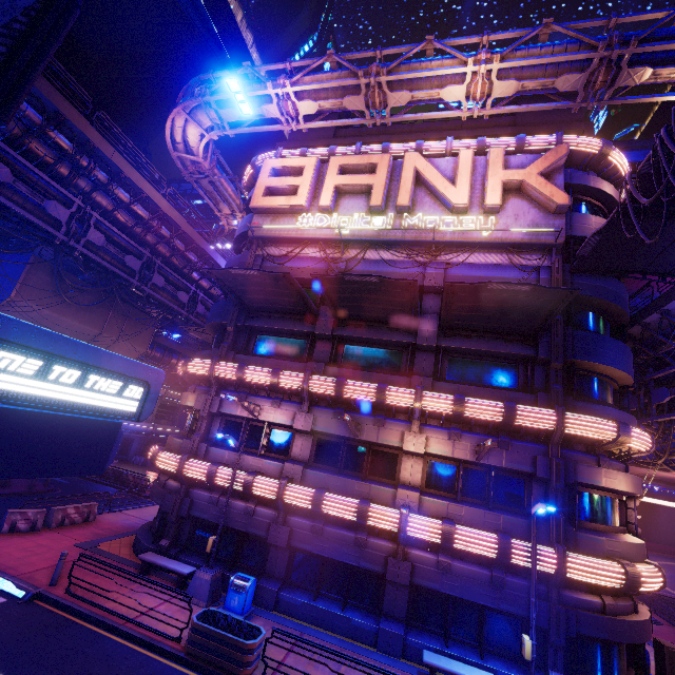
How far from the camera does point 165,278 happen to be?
83.1 feet

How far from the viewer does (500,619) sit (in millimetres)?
12180

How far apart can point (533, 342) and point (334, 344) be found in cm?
886

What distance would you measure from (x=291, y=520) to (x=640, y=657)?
47.0 ft

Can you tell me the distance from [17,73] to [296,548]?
16114mm

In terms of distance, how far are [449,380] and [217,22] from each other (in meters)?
78.4

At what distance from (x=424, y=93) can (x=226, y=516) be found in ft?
72.9

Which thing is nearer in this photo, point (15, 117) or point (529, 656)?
point (529, 656)

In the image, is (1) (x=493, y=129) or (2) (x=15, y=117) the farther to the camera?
(1) (x=493, y=129)

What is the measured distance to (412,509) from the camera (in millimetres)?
13258

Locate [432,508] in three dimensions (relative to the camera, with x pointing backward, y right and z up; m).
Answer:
(-13.23, 3.74, -6.72)

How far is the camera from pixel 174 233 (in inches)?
953

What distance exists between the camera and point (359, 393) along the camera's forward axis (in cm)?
1464

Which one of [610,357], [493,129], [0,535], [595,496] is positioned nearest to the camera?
[595,496]

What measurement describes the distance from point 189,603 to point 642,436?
55.8ft

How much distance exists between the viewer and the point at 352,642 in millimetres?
12258

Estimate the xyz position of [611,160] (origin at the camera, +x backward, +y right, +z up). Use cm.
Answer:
(-1677, 1360, 878)

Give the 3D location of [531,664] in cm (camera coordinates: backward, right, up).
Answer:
(-1030, 591, -1000)

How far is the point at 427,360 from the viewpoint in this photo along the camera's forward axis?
15.6m

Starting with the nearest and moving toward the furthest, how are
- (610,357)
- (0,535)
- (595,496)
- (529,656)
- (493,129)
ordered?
1. (529,656)
2. (595,496)
3. (610,357)
4. (0,535)
5. (493,129)

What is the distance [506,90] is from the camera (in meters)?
15.9

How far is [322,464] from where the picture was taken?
15.4m

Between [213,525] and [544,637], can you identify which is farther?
[213,525]
